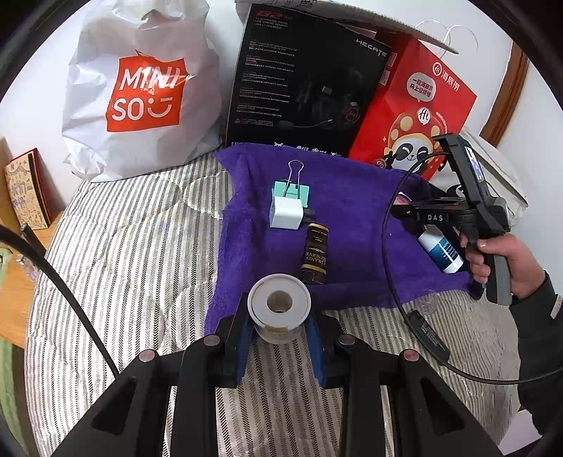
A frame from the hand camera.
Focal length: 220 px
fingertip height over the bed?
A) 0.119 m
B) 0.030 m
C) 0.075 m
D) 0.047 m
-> D)
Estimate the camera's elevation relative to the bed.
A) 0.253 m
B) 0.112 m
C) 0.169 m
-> C)
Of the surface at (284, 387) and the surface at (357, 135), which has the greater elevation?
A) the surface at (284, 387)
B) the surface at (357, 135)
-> B)
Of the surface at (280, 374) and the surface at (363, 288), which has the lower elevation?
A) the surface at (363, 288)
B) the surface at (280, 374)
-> B)
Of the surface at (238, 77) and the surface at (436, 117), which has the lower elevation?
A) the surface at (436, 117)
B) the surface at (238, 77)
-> B)
